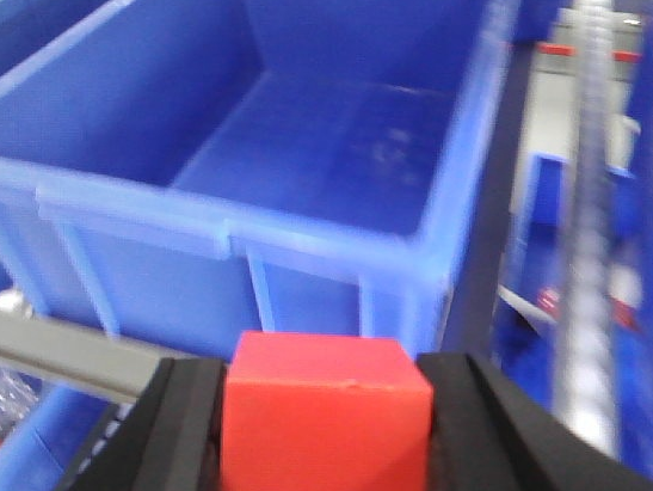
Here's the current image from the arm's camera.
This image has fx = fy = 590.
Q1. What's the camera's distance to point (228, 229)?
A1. Approximately 0.325 metres.

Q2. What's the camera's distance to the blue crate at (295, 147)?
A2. Approximately 0.663 metres.

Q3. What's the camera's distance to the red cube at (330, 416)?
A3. Approximately 0.094 metres.

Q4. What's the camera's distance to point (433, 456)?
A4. Approximately 0.093 metres.

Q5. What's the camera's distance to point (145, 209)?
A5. Approximately 0.334 metres.

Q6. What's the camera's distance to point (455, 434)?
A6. Approximately 0.088 metres.

